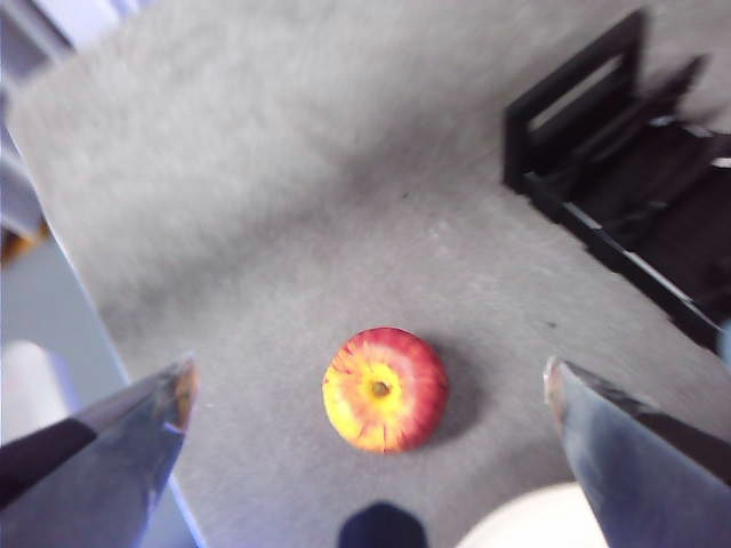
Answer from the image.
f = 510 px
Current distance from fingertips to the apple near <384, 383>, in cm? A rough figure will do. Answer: Close to 14 centimetres.
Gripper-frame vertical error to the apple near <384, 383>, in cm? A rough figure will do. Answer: Move the gripper 8 centimetres down.
